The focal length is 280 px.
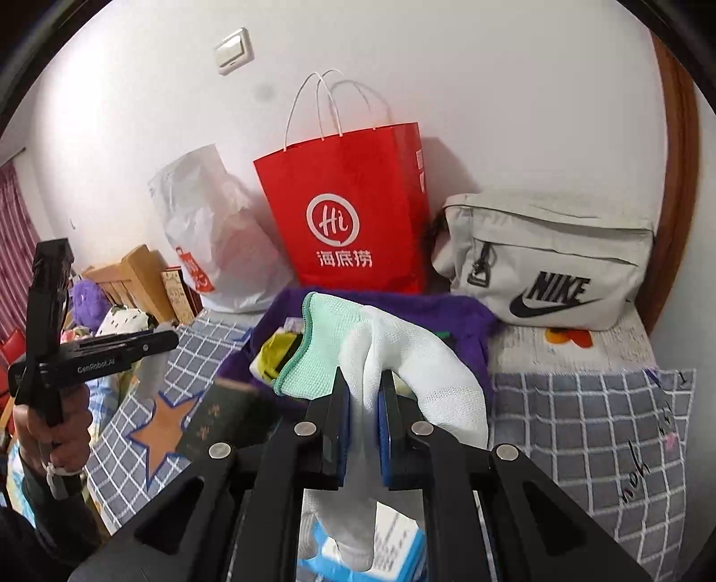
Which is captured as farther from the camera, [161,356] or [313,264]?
[313,264]

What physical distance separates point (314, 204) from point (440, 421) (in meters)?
0.36

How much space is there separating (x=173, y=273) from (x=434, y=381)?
97.3 centimetres

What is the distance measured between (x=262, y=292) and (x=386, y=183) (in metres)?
0.30

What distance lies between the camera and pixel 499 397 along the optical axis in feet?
0.93

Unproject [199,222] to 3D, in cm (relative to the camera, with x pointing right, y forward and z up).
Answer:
(-26.5, 37.4, 13.3)

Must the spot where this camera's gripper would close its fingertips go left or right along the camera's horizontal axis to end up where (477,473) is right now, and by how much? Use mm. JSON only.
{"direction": "right", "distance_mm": 30}

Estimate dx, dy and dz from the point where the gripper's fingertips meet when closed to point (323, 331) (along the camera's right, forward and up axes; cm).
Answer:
(-2.4, 2.3, 2.1)

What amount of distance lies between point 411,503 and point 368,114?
1.568 feet

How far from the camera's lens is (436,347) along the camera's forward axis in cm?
10.8

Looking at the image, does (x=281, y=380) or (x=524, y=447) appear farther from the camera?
(x=524, y=447)

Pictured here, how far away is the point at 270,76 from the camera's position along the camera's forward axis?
0.35m

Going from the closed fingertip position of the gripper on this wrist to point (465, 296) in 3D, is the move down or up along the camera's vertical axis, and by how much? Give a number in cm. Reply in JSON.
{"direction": "up", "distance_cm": 4.8}

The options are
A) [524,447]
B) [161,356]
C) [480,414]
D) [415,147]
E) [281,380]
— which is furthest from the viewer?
[415,147]

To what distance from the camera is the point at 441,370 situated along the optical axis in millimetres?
99

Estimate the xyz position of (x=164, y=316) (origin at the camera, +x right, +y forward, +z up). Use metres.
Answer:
(-0.762, 0.855, -0.044)

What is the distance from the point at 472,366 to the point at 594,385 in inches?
7.12

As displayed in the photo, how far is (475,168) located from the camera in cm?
37.6

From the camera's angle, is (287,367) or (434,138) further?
(434,138)

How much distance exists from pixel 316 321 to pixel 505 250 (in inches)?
10.84

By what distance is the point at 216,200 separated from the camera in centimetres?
37.3

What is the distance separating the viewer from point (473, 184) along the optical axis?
39.5 centimetres

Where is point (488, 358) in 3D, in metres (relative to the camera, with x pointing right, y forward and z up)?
(0.165, 0.334, -0.071)

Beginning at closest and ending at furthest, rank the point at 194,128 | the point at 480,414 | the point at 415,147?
the point at 480,414 < the point at 415,147 < the point at 194,128

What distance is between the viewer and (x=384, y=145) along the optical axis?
0.29 metres

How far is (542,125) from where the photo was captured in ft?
0.94

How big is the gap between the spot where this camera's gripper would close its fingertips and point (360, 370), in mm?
30
